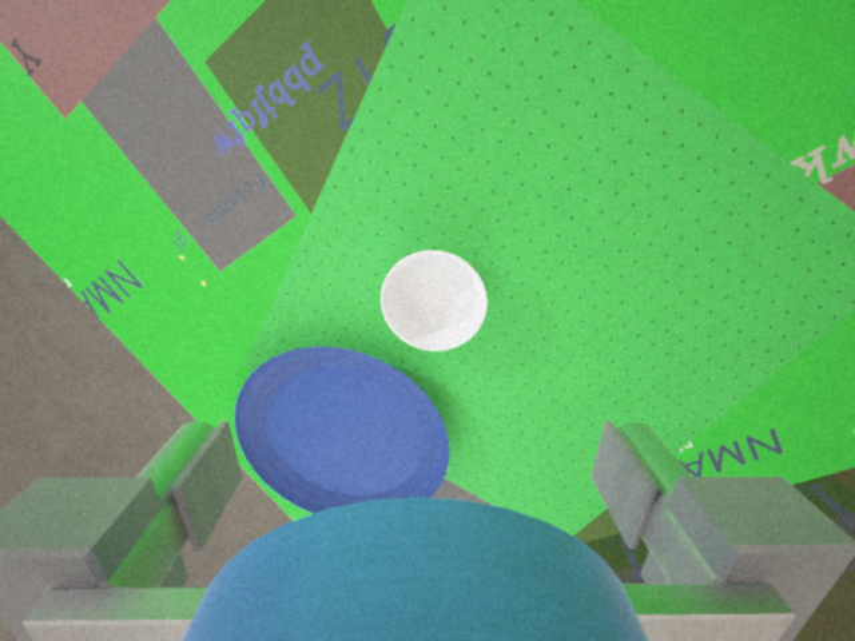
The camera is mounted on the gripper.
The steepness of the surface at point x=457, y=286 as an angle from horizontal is 0°.
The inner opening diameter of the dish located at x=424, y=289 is 2 inches.
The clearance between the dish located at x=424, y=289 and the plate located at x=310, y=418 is 1 inch.
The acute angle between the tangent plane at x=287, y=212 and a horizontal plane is 0°.
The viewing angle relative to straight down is 24°.
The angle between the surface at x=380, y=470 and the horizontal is 0°.
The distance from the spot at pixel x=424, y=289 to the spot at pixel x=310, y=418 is 5 inches.
